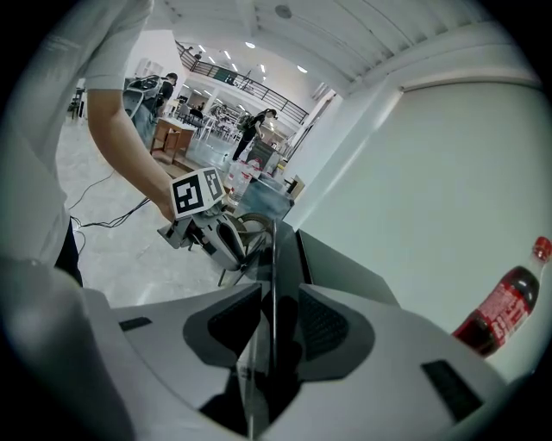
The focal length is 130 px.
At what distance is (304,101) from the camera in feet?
15.566

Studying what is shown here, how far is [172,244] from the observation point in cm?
21.6

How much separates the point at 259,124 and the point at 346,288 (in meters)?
3.045

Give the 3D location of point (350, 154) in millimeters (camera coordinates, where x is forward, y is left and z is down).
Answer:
(1099, -685, -639)

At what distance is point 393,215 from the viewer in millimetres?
579

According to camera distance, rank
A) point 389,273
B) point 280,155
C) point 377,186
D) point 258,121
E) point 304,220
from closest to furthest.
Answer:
point 389,273 < point 377,186 < point 304,220 < point 258,121 < point 280,155

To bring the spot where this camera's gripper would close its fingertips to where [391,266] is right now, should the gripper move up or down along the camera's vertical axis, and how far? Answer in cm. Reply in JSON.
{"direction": "down", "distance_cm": 16.8}

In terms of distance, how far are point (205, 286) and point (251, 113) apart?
710.0 centimetres

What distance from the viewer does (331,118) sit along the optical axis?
171.9 cm

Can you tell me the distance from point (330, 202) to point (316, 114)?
18.846 feet

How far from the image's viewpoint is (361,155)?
1.031 metres

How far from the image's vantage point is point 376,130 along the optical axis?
94.1cm

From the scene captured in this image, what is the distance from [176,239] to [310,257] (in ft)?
0.816

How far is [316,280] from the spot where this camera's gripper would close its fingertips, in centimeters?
6.3

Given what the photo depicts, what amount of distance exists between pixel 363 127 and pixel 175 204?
1510 millimetres

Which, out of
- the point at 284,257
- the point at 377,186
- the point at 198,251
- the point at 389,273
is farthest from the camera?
the point at 198,251

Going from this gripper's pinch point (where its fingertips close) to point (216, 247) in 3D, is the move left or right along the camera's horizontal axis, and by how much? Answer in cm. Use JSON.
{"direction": "left", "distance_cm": 10.5}

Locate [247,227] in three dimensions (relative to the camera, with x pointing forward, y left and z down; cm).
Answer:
(128.8, 32.4, 7.8)

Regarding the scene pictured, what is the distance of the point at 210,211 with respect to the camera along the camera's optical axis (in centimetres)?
22.1

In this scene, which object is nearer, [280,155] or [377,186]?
[377,186]

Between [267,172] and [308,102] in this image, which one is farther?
[308,102]

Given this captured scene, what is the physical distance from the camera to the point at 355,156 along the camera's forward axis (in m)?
1.091

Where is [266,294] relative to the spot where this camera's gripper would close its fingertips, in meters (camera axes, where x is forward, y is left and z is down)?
(0.005, 0.006, 0.016)

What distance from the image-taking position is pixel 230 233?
11.09 inches

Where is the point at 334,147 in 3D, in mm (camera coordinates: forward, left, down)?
(1153, -542, -728)

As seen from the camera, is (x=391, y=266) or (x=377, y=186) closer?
(x=391, y=266)

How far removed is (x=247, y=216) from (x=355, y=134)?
1329 mm
